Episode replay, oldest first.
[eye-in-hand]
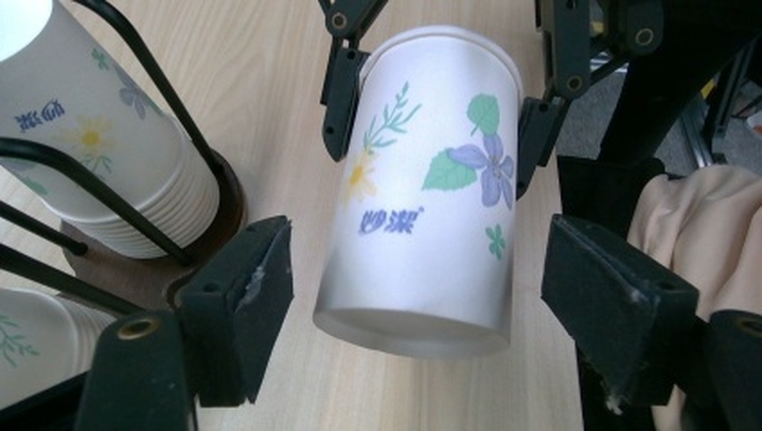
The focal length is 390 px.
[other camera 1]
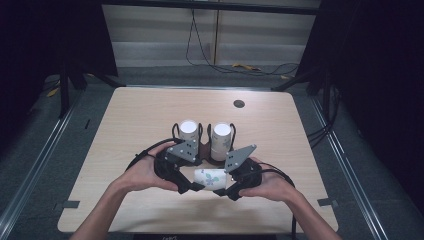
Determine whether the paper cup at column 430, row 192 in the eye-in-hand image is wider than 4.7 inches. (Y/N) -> N.
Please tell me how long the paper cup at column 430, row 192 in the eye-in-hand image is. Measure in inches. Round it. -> 4 inches.
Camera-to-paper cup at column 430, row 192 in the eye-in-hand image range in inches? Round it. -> 4 inches.
